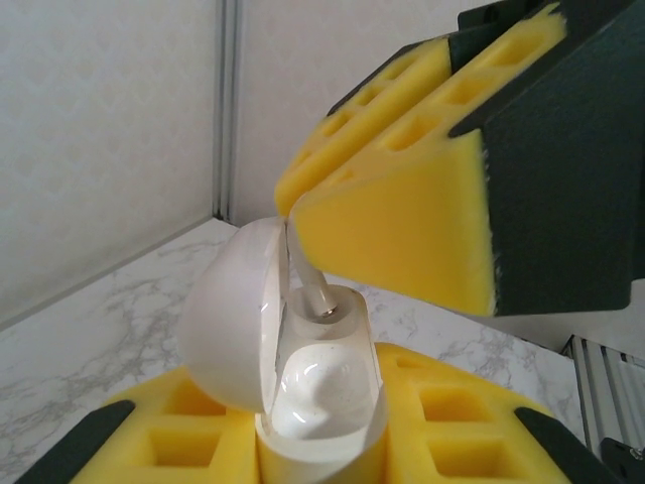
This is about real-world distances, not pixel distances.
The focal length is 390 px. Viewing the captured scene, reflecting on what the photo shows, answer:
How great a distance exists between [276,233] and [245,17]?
0.75 metres

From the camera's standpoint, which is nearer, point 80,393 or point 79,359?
point 80,393

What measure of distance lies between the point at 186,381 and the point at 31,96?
21.18 inches

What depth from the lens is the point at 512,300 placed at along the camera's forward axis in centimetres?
7.0

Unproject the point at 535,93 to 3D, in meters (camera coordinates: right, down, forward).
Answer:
(0.031, -0.022, 0.057)

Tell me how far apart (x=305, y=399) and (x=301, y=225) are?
33mm

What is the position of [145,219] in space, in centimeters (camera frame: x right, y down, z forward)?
(-31.3, -3.9, 70.0)

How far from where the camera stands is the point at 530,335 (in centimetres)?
69.9

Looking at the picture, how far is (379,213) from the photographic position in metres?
0.07

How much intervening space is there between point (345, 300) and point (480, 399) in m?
0.03

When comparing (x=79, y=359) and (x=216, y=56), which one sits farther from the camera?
(x=216, y=56)

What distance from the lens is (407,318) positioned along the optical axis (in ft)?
2.10

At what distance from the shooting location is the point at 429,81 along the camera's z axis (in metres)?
0.10

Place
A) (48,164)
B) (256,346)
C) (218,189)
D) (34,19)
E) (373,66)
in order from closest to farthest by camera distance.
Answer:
(256,346) → (34,19) → (48,164) → (373,66) → (218,189)

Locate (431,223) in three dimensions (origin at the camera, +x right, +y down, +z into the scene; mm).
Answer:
(19, -3, 66)

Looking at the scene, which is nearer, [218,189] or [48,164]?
[48,164]

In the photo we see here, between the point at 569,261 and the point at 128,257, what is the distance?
712 millimetres

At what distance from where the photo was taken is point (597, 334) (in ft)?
2.13

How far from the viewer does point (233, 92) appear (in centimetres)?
75.4

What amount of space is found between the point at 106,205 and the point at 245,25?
0.40m

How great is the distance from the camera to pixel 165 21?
0.59 meters

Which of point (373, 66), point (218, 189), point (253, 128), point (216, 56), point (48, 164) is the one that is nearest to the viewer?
point (48, 164)

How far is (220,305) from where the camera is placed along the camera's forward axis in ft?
0.19
